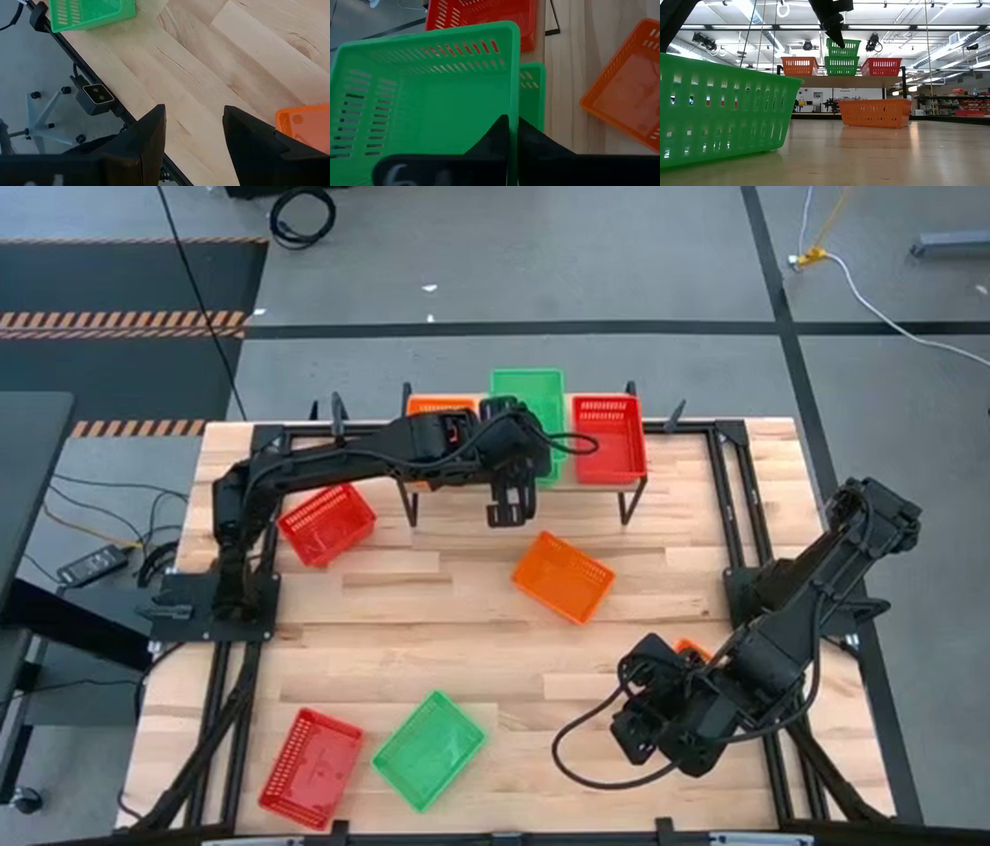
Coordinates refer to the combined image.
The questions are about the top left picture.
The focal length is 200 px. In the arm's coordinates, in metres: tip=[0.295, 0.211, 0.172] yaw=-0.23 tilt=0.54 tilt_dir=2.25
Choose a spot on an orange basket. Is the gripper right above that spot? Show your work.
Orange basket: at (329, 127)
Going straight down, the gripper lands at: (242, 86)
Gap right in the image ≈ 0.100 m
Gap up in the image ≈ -0.045 m
Image right, in the arm's axes = (cos(yaw), sin(yaw)) = (cos(-0.23), sin(-0.23)) = (0.974, -0.228)
Image up, in the arm's axes = (-sin(yaw), cos(yaw)) = (0.228, 0.974)
Move = gap right × image right + gap up × image up = 0.100 × (0.974, -0.228) + (-0.045) × (0.228, 0.974) = (0.087, -0.067) m
Goal = tip + move = (0.295, 0.211) + (0.087, -0.067) = (0.382, 0.144) m
Length of the move = √(0.087² + (-0.067)²) = 0.110 m
Lined up (within 0.02 m)? 0.110 ≥ 0.02, so no
